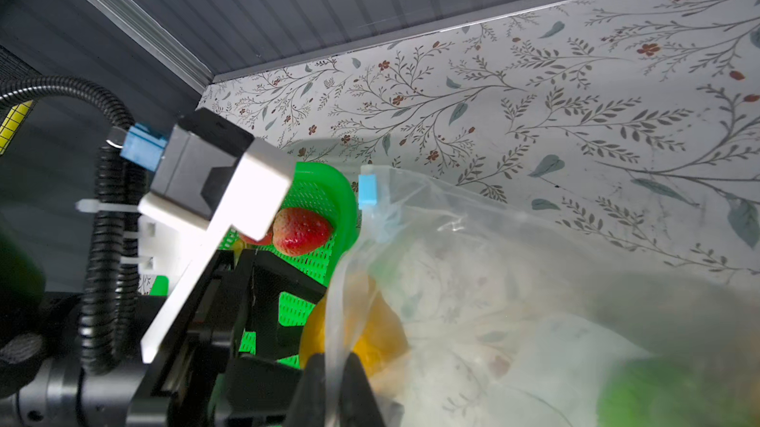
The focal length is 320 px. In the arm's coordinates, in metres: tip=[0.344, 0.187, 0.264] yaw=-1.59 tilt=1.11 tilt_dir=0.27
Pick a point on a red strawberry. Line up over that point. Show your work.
Red strawberry: at (303, 231)
Going straight down, the gripper lands at: (477, 393)
Gap right in the image ≈ -0.157 m
Gap up in the image ≈ 0.163 m
Image right, in the arm's axes = (cos(yaw), sin(yaw)) = (cos(-1.59), sin(-1.59)) = (-0.019, -1.000)
Image up, in the arm's axes = (-sin(yaw), cos(yaw)) = (1.000, -0.019)
Move = gap right * image right + gap up * image up = -0.157 * (-0.019, -1.000) + 0.163 * (1.000, -0.019) = (0.166, 0.154) m
Goal = tip + move = (0.344, 0.187) + (0.166, 0.154) = (0.510, 0.341) m
Length of the move = sqrt(0.166^2 + 0.154^2) = 0.226 m
Lined up before moving (within 0.02 m)? 0.226 >= 0.02, so no
